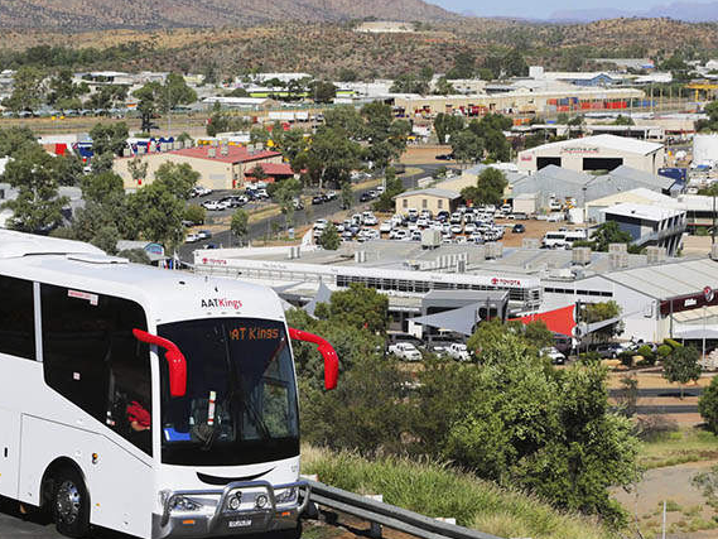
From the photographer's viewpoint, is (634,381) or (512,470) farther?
(634,381)

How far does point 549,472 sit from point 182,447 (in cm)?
1132

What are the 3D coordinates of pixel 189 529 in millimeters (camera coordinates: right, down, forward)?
(-1408, 2168, 12716)

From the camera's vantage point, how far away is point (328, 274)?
217ft

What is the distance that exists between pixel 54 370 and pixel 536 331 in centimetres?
4545

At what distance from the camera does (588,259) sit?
6928 cm

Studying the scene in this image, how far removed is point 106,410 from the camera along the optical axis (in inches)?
509

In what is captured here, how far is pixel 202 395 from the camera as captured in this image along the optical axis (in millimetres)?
12823

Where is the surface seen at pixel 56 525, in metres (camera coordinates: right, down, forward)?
(-2.72, 2.30, 13.62)

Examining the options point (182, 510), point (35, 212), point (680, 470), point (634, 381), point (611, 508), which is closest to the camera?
point (182, 510)

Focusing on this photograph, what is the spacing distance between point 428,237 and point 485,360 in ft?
155

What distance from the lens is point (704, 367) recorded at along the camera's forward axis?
59942 millimetres

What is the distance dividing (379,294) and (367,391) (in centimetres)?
3242

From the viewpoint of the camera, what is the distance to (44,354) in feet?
44.2

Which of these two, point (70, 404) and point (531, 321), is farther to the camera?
point (531, 321)

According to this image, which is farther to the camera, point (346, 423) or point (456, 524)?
point (346, 423)

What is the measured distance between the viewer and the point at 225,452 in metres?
12.9

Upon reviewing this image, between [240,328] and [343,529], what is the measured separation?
2.37 m

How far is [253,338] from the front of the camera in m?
13.2

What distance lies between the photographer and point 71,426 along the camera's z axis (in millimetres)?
13211

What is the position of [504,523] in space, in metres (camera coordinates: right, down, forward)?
(1.28, 2.24, 13.66)

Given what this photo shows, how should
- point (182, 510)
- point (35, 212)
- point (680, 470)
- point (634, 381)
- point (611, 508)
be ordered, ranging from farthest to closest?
1. point (35, 212)
2. point (634, 381)
3. point (680, 470)
4. point (611, 508)
5. point (182, 510)

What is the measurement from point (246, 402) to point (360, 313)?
4713cm
